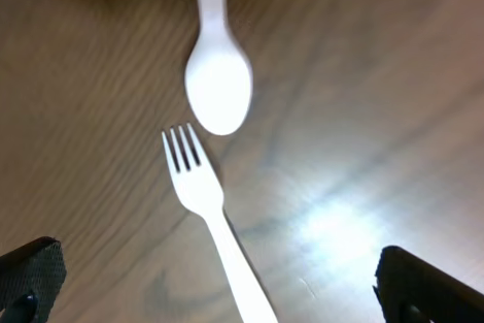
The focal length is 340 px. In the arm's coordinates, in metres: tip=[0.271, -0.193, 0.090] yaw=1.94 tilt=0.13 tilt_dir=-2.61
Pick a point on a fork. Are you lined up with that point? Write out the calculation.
Fork: at (198, 189)
Spot straight below the gripper: (222, 155)
Offset right in the picture ≈ -0.014 m
Offset up in the picture ≈ -0.018 m
Picture right, in the arm's axes = (cos(yaw), sin(yaw)) = (cos(1.94), sin(1.94)) = (-0.361, 0.933)
Picture up, in the arm's axes = (-sin(yaw), cos(yaw)) = (-0.933, -0.361)
Move = offset right × picture right + offset up × picture up = -0.014 × (-0.361, 0.933) + (-0.018) × (-0.933, -0.361) = (0.022, -0.007) m
Target = tip + move = (0.271, -0.193) + (0.022, -0.007) = (0.293, -0.200) m
Distance to move = √(0.022² + (-0.007)²) = 0.023 m
Lined up (within 0.02 m)? 0.023 ≥ 0.02, so no
